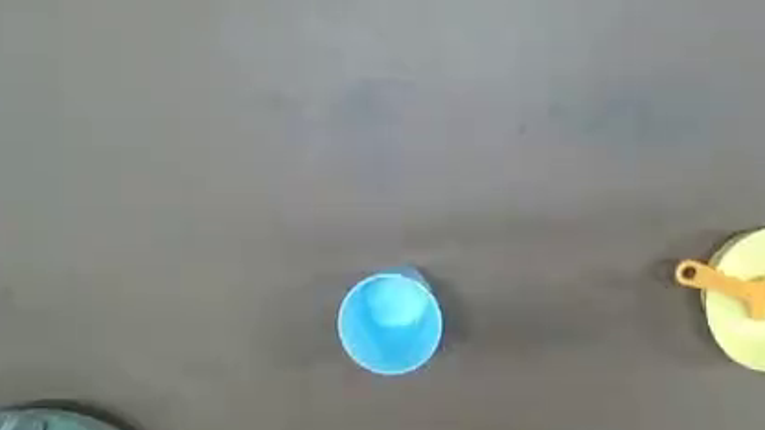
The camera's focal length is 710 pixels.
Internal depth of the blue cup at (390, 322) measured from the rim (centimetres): 7.2 centimetres
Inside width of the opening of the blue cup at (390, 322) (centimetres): 6.7 centimetres
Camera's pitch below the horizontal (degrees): 81°
